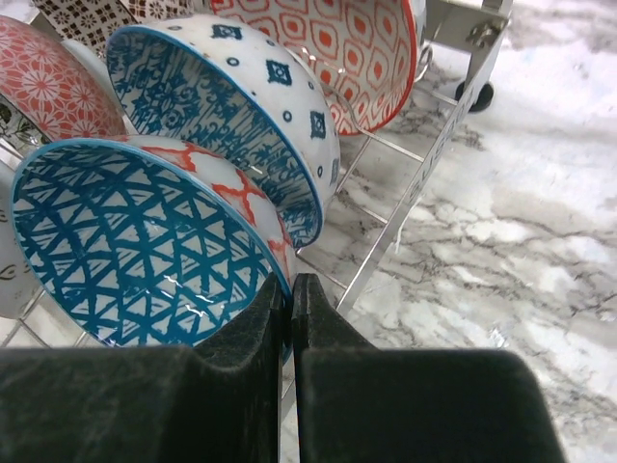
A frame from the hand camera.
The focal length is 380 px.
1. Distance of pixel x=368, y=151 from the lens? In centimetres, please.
25.6 centimetres.
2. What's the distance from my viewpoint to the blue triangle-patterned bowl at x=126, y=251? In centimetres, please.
17.6 centimetres.
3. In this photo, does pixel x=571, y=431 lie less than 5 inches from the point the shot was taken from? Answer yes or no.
No.
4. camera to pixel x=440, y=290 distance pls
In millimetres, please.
218 millimetres.
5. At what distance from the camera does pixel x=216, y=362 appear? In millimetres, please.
69 millimetres.
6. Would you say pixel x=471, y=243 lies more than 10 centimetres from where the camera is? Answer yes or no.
Yes.
